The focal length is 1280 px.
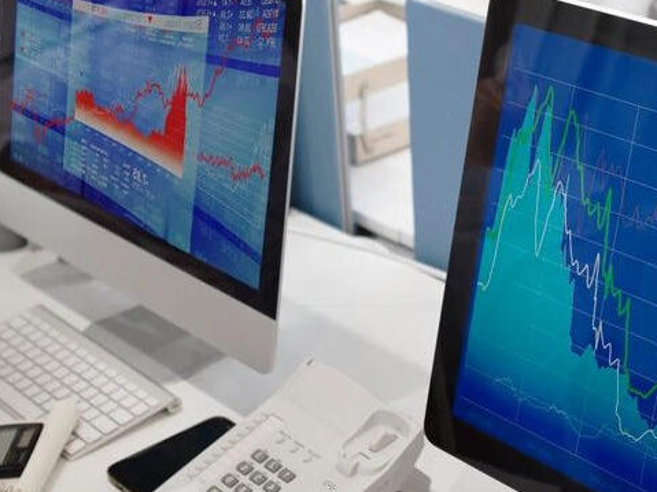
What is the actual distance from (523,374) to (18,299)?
83cm

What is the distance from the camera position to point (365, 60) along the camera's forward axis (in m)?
2.16

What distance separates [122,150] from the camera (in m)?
1.52

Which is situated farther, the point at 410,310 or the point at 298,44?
the point at 410,310

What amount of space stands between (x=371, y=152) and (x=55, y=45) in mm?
647

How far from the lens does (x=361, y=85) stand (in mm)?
2074

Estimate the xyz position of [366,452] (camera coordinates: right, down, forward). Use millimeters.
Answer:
(40, 214, 1323)

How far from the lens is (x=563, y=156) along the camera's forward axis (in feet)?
3.65

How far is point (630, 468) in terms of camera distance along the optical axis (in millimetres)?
1138

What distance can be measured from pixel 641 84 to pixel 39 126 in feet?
2.79

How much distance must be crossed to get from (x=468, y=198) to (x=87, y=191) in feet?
1.94

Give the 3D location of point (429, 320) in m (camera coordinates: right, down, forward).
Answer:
(0.13, 0.10, 1.71)

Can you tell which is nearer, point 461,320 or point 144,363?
point 461,320

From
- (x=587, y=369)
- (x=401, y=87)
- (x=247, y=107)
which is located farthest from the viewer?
(x=401, y=87)

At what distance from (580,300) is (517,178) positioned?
12 cm

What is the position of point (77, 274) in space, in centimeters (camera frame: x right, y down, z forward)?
(-36, 4, 181)

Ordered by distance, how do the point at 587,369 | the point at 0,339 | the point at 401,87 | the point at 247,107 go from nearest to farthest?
the point at 587,369 < the point at 247,107 < the point at 0,339 < the point at 401,87

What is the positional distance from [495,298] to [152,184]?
48cm

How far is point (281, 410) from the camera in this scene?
1.40 metres

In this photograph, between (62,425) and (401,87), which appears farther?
(401,87)

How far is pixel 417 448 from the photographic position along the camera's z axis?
132 cm

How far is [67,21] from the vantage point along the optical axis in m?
1.55

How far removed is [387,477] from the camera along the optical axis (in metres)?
1.30
